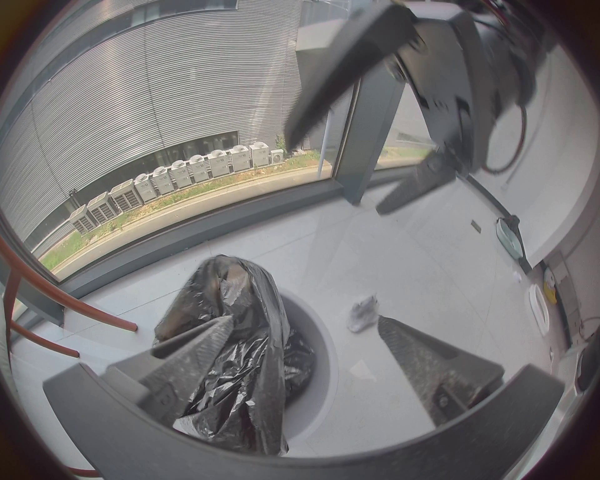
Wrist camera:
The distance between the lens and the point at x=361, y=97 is 46.4 cm.
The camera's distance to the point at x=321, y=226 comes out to 64.3 cm.
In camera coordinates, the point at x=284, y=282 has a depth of 48.1 cm.
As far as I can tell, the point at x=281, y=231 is 60.5 cm from the camera.
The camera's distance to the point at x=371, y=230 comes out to 66.0 cm.
